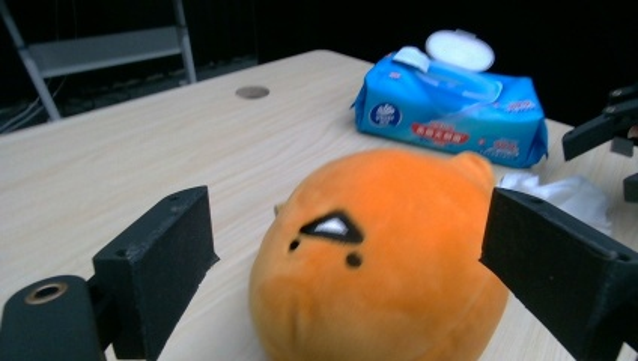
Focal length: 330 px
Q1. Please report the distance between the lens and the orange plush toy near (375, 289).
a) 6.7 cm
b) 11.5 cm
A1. b

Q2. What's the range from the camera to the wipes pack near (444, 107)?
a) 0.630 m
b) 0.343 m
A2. b

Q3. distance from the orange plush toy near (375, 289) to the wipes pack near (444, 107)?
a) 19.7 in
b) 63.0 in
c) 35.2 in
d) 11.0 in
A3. d

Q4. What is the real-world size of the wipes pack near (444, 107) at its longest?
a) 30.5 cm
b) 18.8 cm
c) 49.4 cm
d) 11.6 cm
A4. b

